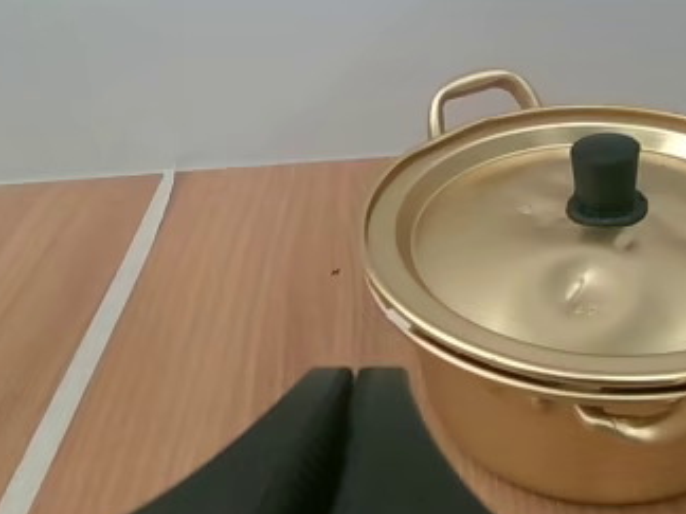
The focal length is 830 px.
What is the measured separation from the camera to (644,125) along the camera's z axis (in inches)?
13.02

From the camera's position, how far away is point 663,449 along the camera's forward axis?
241mm

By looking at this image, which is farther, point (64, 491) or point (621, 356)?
point (64, 491)

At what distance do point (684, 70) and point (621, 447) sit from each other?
0.950ft

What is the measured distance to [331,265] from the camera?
408 mm

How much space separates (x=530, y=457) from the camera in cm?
25.9

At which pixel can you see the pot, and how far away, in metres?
[589, 436], 0.237 metres

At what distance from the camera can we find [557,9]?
43.6cm

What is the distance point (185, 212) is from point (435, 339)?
10.16 inches

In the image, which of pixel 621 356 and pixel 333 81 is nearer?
pixel 621 356

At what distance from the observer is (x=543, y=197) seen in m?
0.290

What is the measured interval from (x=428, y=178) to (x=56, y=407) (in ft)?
0.574

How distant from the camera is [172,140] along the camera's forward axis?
1.637 ft

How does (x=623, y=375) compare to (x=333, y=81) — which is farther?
(x=333, y=81)

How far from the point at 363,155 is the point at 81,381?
21.3 cm

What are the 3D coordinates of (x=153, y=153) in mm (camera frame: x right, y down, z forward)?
(-111, -63, 505)

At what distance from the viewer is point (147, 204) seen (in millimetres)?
479

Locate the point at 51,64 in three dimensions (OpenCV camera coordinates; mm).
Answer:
(-162, -109, 476)
